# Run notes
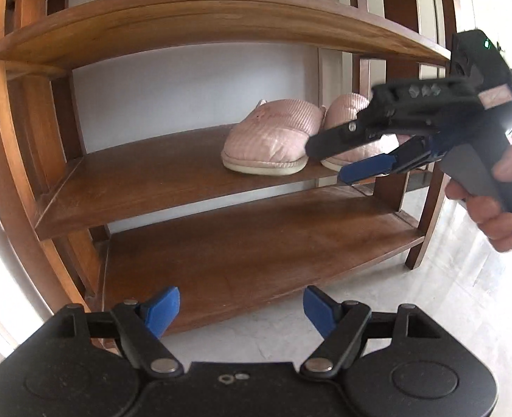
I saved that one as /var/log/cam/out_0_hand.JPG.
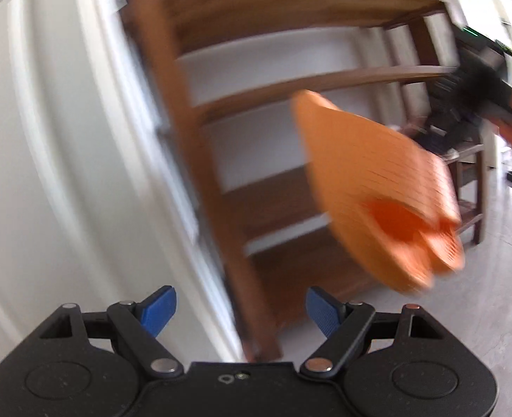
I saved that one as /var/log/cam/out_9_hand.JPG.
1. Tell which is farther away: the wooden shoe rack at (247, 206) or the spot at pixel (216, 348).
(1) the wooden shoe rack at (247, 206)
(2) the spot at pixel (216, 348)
1
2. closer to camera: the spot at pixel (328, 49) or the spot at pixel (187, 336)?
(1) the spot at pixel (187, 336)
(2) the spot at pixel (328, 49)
1
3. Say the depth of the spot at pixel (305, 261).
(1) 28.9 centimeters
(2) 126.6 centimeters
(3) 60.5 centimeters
3
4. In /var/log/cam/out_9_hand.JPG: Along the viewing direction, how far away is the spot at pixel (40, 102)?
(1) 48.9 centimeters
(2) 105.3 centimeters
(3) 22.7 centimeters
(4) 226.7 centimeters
3
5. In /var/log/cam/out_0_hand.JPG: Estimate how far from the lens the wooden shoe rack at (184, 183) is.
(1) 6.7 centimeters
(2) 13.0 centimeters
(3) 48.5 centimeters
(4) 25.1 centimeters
4
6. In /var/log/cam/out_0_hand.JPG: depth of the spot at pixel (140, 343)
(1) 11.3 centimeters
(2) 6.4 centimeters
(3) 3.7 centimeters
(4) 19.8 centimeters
2
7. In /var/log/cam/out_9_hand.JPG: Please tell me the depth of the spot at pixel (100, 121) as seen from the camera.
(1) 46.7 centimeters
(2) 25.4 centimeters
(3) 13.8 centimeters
2
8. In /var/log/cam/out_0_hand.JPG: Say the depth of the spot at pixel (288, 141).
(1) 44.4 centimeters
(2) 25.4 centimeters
2
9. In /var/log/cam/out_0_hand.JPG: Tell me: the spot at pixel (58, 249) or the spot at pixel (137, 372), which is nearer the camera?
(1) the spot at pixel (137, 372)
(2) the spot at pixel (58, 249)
1
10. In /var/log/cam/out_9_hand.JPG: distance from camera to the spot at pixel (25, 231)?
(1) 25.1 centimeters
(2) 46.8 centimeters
1
